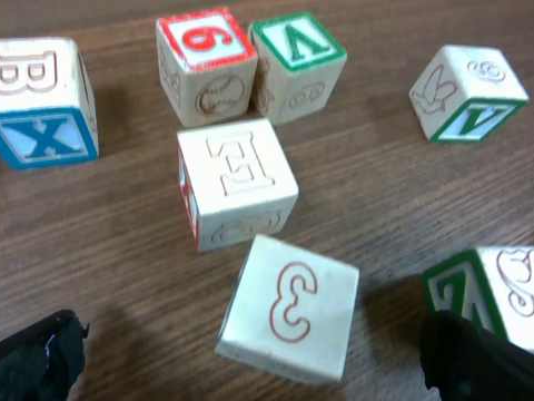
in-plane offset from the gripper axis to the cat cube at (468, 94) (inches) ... right 3.4, then up 1.9
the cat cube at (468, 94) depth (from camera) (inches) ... 5.7
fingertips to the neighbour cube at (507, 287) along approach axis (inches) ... 0.5
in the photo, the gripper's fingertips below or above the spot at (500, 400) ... above
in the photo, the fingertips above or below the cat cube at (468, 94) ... below
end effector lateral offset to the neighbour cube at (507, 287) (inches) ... right 2.9
